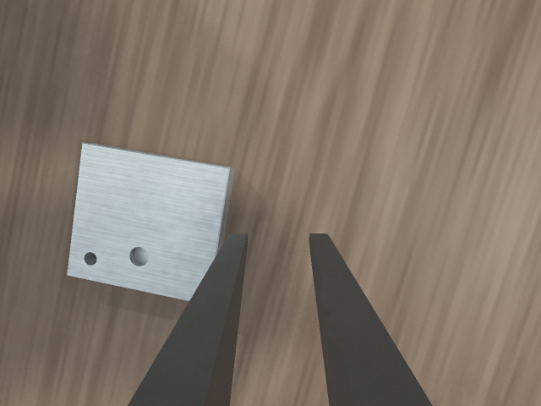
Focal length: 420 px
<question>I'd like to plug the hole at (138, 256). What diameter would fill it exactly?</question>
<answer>8 millimeters</answer>
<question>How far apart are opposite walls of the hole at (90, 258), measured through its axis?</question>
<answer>6 millimeters</answer>
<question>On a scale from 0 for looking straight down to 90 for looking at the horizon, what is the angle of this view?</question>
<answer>9 degrees</answer>
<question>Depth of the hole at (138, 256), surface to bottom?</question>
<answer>5 millimeters</answer>
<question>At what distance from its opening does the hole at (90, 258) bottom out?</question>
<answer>7 millimeters</answer>
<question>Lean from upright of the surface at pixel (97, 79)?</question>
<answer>90 degrees</answer>
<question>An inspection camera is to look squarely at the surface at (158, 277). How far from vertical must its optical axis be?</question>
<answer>0 degrees</answer>
